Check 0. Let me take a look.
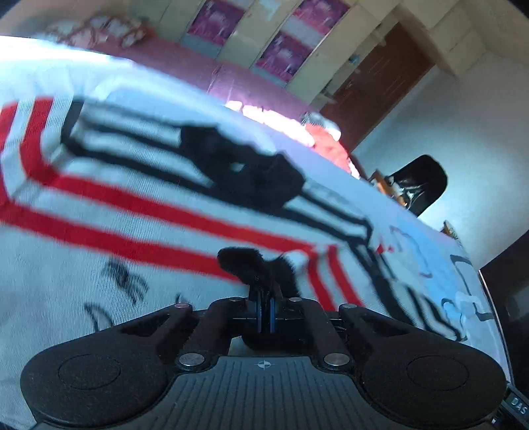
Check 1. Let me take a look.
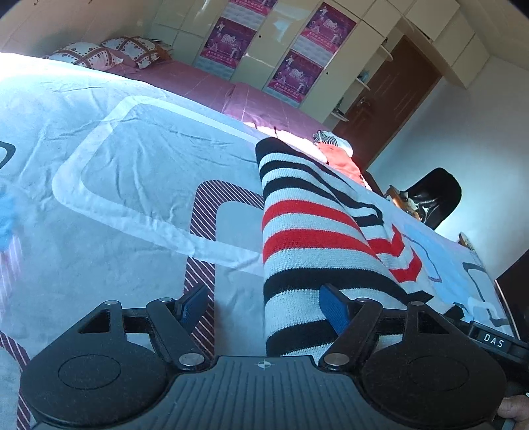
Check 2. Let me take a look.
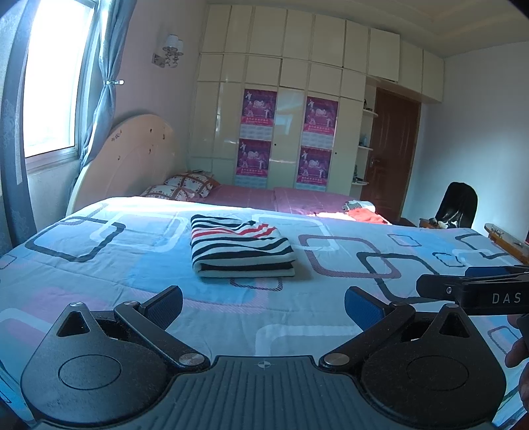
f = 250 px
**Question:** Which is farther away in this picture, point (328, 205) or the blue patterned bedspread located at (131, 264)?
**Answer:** point (328, 205)

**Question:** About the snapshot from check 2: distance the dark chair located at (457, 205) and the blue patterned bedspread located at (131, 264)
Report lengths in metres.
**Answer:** approx. 3.28 m

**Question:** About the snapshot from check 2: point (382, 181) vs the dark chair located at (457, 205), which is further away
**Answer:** point (382, 181)

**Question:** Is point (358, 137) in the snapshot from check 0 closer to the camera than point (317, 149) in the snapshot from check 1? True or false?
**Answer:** false

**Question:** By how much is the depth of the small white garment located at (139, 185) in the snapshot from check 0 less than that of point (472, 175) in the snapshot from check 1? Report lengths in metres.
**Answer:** 1.77 m

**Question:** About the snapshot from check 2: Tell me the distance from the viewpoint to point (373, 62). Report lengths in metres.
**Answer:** approx. 2.44 m

